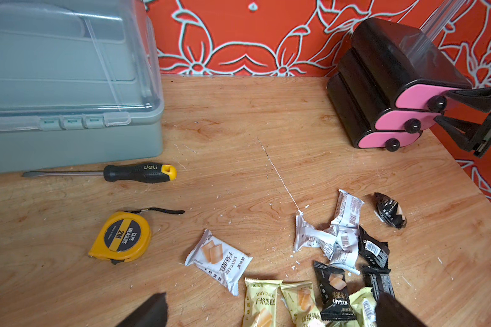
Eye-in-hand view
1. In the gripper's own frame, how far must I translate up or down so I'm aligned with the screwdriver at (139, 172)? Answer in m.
Down 0.045 m
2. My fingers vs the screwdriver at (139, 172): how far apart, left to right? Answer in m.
Left 0.195 m
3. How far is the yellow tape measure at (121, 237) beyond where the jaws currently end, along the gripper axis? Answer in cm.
15.5 cm
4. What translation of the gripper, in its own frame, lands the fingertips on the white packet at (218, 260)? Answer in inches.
Left 2.8 in, down 5.4 in, forward 6.1 in
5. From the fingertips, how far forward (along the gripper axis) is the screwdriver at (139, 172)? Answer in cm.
23.2 cm
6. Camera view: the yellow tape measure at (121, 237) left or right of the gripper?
Left
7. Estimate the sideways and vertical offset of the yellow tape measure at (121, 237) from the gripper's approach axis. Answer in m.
Left 0.192 m, down 0.096 m
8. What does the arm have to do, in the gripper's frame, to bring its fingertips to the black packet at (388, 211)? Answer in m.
Right 0.239 m, down 0.150 m, forward 0.290 m
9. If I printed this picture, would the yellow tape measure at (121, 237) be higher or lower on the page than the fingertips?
Higher
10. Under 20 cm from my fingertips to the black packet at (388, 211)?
No
